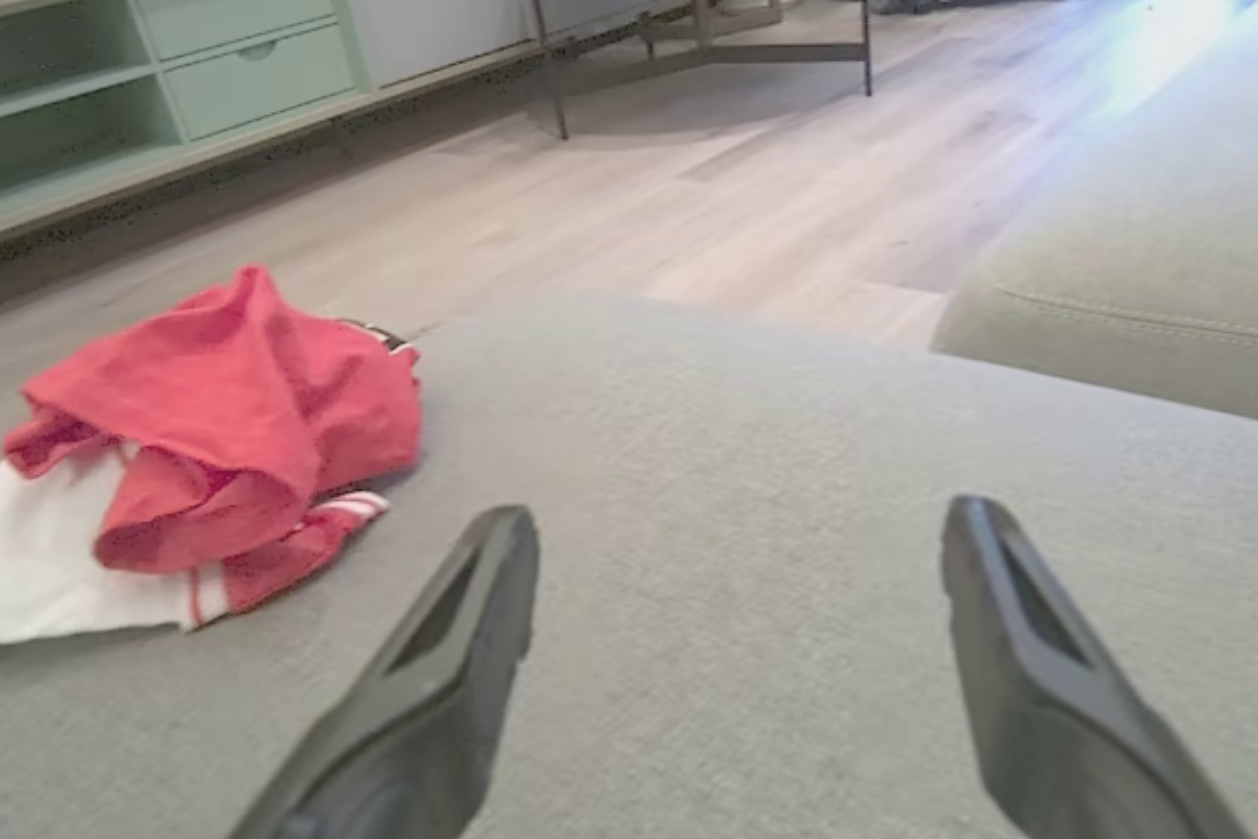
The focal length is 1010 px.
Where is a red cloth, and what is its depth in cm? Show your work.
Pixel: (256, 395)
Edge pixels: (94, 547), (342, 324)
Size in pixels = sqrt((342 - 94)^2 + (547 - 324)^2) = 334 px
True size ≈ 13.0 cm
Distance from the camera = focal length * true size / size in pixels = 1010 * 13.0 / 334 = 39.3 cm
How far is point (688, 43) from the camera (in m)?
3.041
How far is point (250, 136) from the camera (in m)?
2.083
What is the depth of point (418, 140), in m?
2.502
